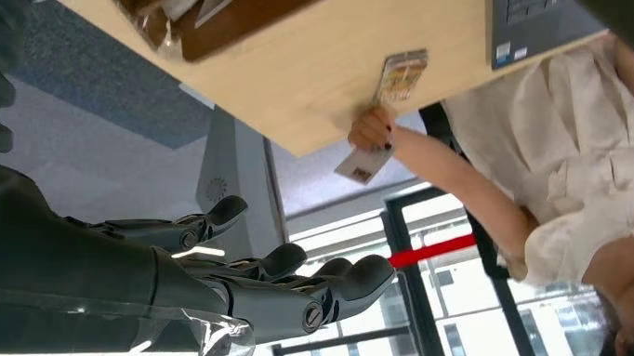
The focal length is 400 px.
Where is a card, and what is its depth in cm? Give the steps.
Location: (361, 165)
Edge pixels: (353, 151), (377, 173)
Span in the image = √((377 − 353)² + (173 − 151)²) = 33 px
Physical span ≈ 4.9 cm
Distance from the camera = focal length × physical span ÷ span in the image = 400 × 4.9 ÷ 33 = 59.4 cm
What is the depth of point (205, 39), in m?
0.24
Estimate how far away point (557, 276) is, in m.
0.77
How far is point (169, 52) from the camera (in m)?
0.24
